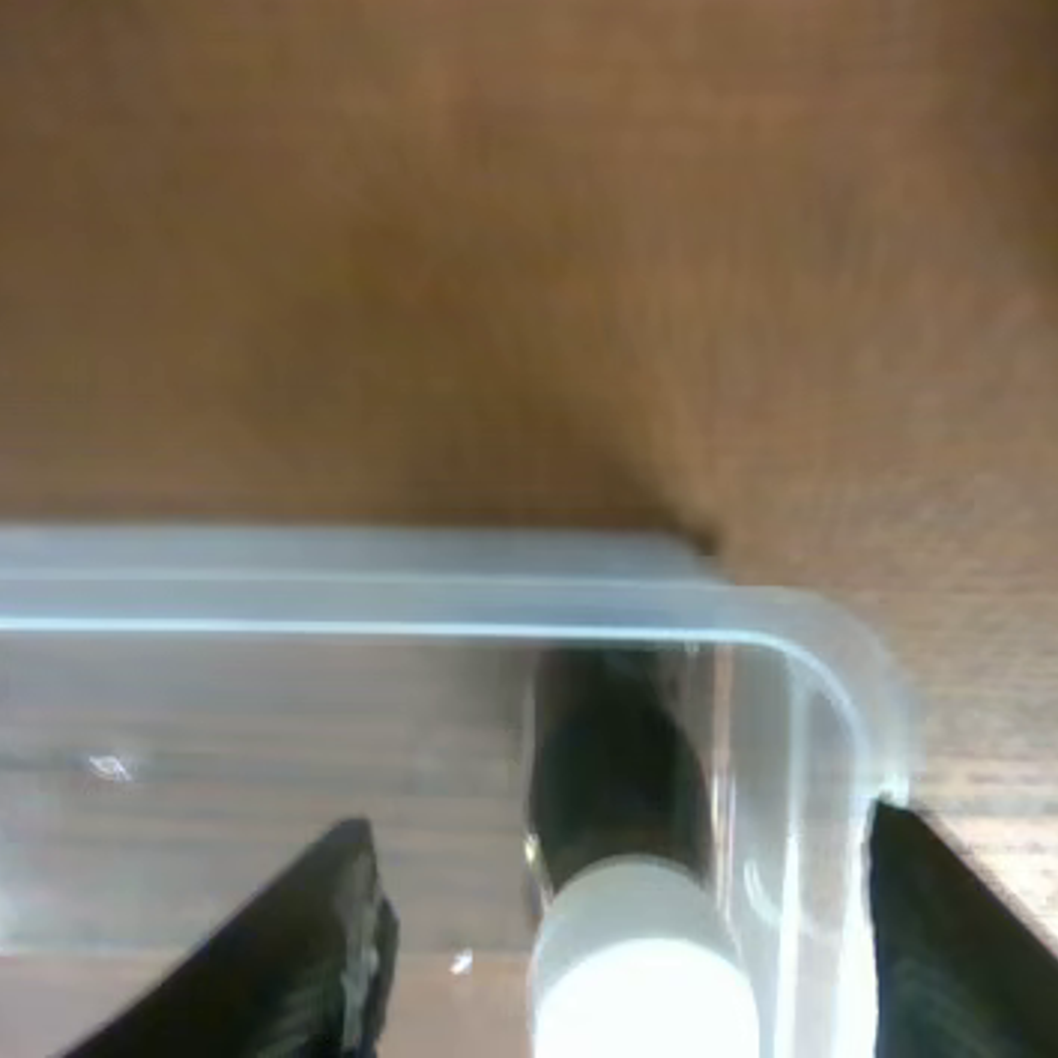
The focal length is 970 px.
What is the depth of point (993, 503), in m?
0.232
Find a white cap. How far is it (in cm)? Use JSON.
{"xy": [641, 984], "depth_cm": 12.3}
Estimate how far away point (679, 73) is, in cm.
21.5
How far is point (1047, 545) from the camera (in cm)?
23.3
